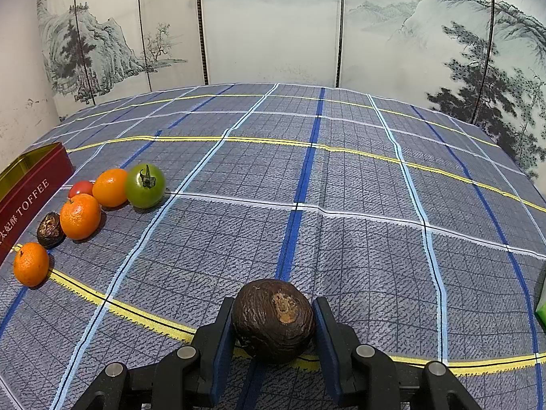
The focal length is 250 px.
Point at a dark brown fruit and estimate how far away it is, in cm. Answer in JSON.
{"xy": [274, 322], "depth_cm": 9.5}
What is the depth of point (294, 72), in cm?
71.1
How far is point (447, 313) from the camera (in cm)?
11.8
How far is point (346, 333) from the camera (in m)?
0.09
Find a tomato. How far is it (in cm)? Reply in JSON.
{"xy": [144, 182], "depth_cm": 16.5}
